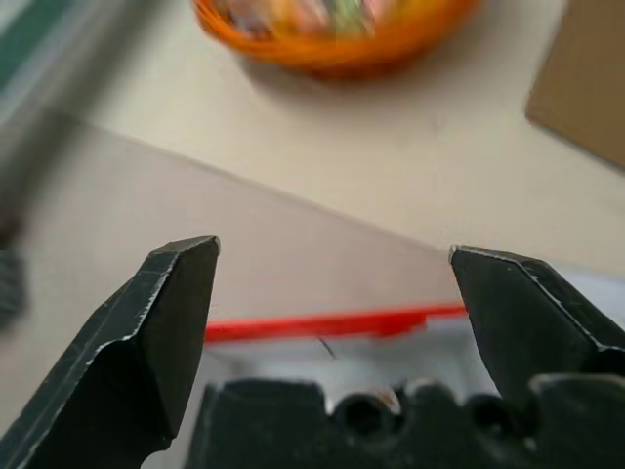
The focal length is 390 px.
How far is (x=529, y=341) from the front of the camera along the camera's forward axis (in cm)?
7.2

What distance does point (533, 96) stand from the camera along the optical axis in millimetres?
271

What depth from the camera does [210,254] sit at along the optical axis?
96 mm

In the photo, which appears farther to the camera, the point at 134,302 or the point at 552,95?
the point at 552,95

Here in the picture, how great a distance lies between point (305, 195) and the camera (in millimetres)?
303

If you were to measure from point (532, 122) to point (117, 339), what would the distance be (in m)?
0.327

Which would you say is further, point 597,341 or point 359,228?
point 359,228

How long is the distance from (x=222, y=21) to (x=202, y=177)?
0.132 meters

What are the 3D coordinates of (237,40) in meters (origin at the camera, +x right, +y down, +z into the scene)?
(-0.058, -0.155, 0.307)

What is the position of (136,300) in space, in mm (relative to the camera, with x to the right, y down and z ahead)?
(-29, 11, 64)

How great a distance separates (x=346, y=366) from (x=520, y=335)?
16.9cm

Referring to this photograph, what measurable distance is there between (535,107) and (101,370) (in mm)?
312

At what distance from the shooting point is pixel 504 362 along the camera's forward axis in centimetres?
8.0

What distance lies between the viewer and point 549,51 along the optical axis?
0.250 metres

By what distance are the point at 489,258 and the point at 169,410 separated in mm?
72

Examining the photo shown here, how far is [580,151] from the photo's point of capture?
10.89 inches

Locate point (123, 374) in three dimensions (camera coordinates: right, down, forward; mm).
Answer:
(-29, 22, 59)

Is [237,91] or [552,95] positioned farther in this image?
[237,91]

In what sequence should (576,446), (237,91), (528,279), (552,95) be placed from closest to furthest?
(576,446) < (528,279) < (552,95) < (237,91)

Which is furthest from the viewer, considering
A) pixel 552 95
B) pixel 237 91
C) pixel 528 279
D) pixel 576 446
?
pixel 237 91

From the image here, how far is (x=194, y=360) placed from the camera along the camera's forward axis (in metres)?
0.081

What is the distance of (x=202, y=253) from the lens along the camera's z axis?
0.290 ft
